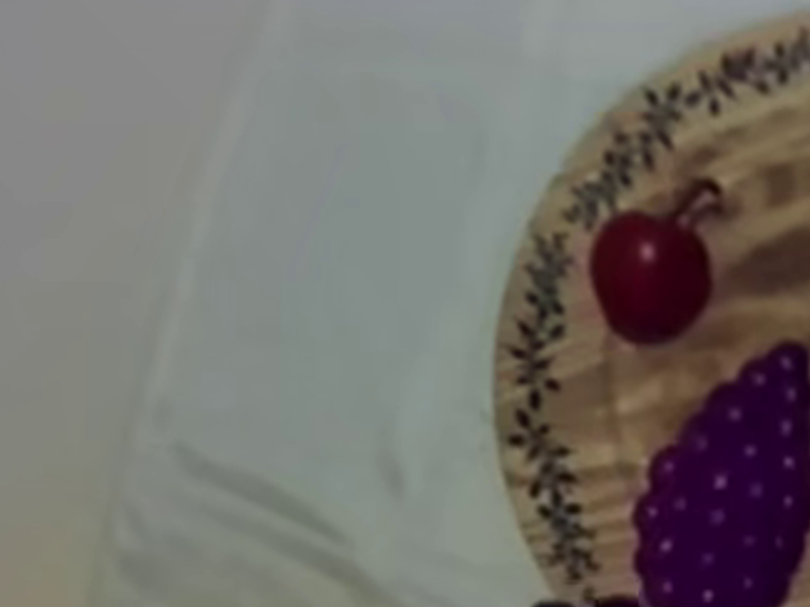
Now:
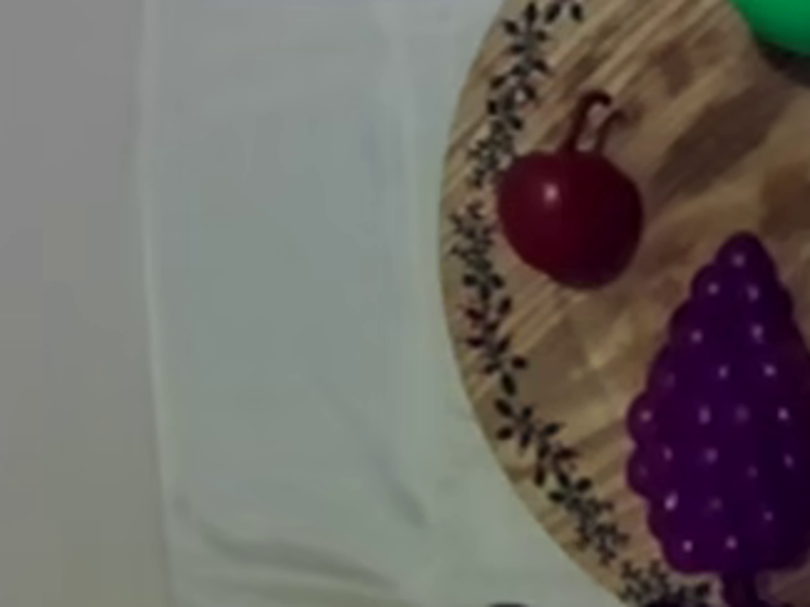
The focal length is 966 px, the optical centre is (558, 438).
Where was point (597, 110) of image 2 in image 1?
[706, 196]
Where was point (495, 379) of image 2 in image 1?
[524, 391]
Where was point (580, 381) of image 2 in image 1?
[601, 419]
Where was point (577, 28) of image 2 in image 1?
[710, 120]
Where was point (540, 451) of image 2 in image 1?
[544, 467]
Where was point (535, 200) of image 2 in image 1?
[631, 253]
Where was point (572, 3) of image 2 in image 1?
[713, 98]
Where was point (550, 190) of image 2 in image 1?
[647, 249]
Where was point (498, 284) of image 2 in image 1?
[557, 311]
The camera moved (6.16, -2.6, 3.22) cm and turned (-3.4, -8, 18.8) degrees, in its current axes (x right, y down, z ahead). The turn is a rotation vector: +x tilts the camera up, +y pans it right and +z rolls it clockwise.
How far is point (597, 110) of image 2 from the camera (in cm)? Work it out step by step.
Match in image 1: (706, 196)
Lens distortion: too large to triangulate
Depth ≈ 37.4 cm
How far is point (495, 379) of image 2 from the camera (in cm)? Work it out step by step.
Match in image 1: (524, 391)
Lens distortion: small
Corrected for the turn = (524, 391) rotated by (3.4, 8, -18.8) degrees = (634, 325)
Disparity in x = 634 - 495 = 139 px
Pixels from centre = 634 - 558 = 76 px
Depth = (focal length * move right - pixels from centre * move ahead) / disparity = (966 * 6.16 - 76 * 3.22) / 139 = (5950.56 - 244.72) / 139 = 5705.84 / 139 = 41.0 cm
